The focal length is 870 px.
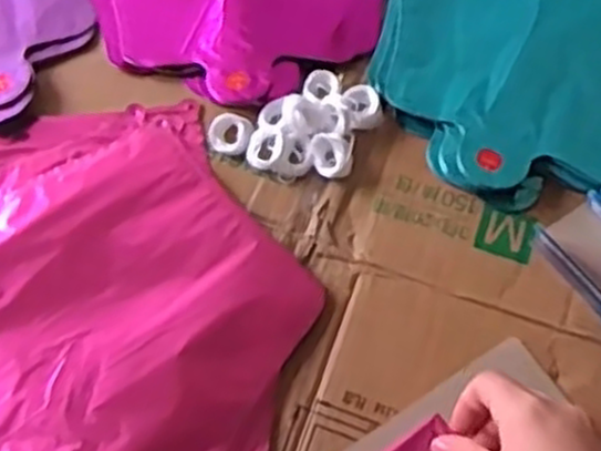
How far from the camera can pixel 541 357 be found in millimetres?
519

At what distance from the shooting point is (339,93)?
0.58m

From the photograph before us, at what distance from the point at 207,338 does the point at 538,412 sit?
0.611 ft

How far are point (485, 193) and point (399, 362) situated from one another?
4.83 inches

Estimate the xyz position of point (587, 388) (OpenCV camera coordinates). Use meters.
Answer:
(0.160, 0.090, 0.512)

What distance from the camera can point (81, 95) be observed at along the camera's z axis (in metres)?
0.59

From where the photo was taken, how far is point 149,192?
552mm

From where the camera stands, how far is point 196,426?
0.49m

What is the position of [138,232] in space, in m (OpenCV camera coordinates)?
(-0.101, 0.004, 0.539)

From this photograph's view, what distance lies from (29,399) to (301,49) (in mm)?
290

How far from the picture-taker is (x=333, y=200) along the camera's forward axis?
21.98 inches

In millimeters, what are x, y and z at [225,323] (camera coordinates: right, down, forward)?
(-45, 56, 513)

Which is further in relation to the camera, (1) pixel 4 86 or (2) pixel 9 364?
(1) pixel 4 86

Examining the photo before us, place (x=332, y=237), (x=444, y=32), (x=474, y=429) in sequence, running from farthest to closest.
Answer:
(x=444, y=32) → (x=332, y=237) → (x=474, y=429)

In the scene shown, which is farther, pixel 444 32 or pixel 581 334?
pixel 444 32

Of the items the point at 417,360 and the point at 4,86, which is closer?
the point at 417,360

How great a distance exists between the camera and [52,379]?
50.1 cm

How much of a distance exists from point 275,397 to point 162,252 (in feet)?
0.36

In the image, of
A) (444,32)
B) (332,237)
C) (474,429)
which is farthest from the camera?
(444,32)

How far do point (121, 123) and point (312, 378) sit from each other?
212 mm

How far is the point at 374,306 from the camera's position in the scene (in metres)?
0.53

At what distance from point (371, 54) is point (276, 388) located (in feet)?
0.79

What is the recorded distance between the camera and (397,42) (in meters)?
0.60
